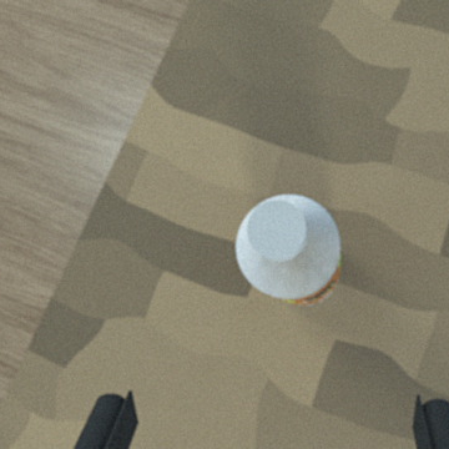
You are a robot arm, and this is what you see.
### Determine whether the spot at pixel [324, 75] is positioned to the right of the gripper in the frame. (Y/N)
Y.

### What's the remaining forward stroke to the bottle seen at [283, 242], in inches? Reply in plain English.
The fingertips would draw level with the bottle seen at [283, 242] after a forward move of 5.0 inches.

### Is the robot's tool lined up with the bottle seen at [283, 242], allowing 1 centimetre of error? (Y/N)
N.

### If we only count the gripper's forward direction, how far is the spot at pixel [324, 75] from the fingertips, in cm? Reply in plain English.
Counting only the direction the gripper points, the spot at pixel [324, 75] is ahead of the jaw tips by 38.8 centimetres.

